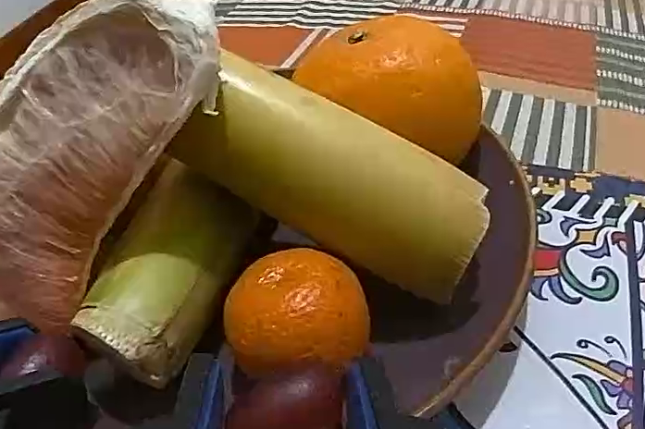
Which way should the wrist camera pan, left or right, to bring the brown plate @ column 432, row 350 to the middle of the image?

right

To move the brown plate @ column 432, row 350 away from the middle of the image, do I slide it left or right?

right

